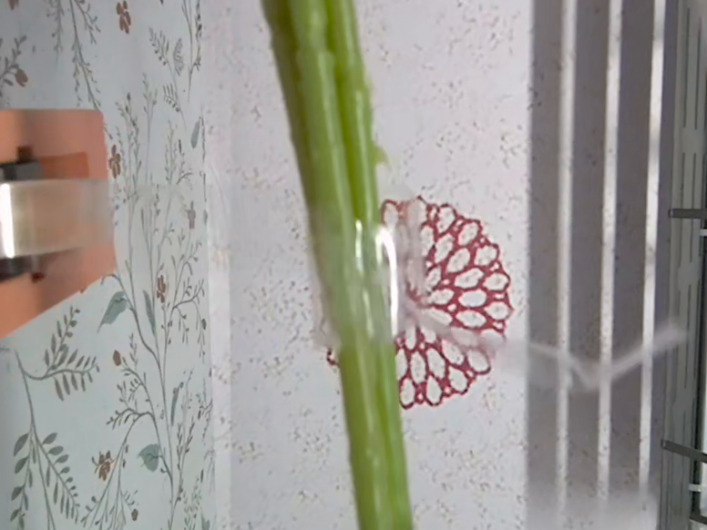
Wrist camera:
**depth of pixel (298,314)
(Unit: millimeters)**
It's 535 millimeters away.

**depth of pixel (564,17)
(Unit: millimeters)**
It's 490 millimeters away.

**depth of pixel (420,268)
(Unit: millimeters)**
It's 526 millimeters away.

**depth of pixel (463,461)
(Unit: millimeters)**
It's 548 millimeters away.

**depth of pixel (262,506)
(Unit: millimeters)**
It's 559 millimeters away.

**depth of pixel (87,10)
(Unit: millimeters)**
It's 286 millimeters away.

